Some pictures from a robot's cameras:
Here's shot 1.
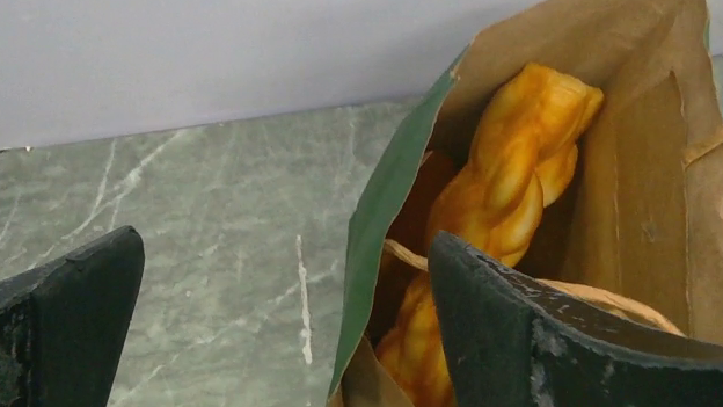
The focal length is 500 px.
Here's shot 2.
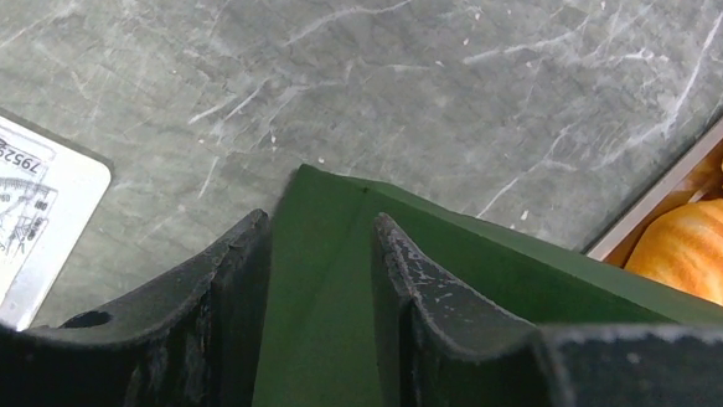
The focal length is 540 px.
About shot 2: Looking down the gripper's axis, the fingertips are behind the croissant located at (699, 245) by 3.6 inches.
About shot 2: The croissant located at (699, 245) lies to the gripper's right.
